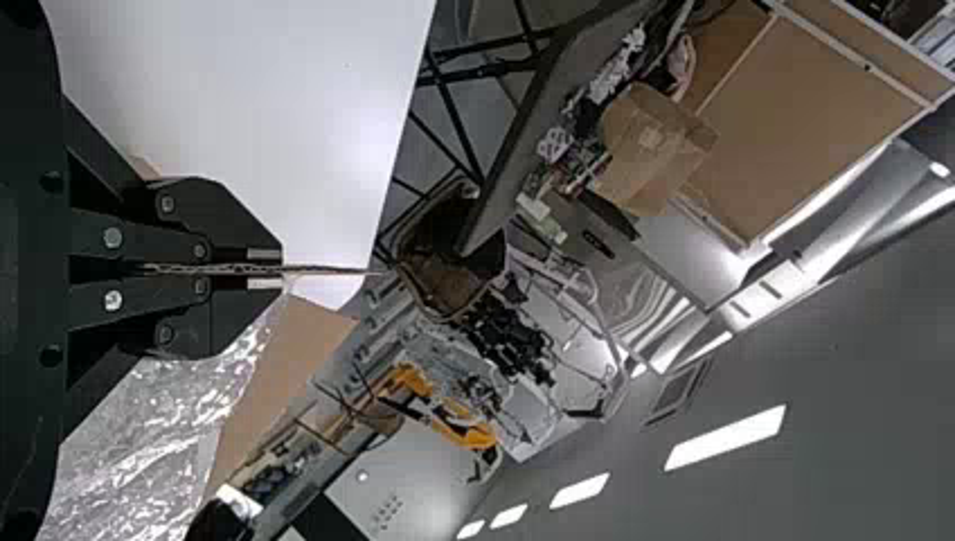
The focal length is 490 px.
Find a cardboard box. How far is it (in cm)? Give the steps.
Position in the image: (658, 140)
Endpoints: (612, 199), (676, 104)
Size in pixels = sqrt((676 - 612)^2 + (199 - 104)^2) = 115 px
Physical size ≈ 36.0 cm
Depth = focal length * physical size / size in pixels = 490 * 36.0 / 115 = 153.4 cm
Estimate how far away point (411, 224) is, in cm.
189.1
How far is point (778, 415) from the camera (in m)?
3.321
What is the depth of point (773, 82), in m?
2.688
